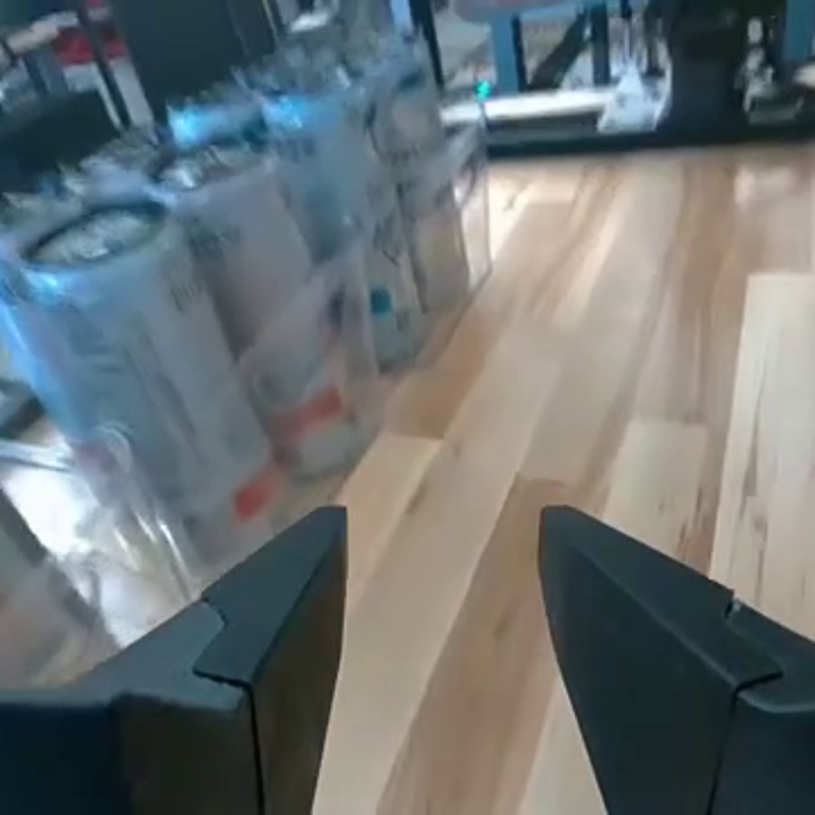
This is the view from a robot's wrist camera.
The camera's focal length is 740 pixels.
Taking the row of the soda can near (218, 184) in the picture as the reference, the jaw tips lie below it.
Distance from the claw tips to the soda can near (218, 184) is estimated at 21.5cm.
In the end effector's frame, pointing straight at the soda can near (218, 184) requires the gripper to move up.
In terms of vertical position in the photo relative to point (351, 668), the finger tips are further up.
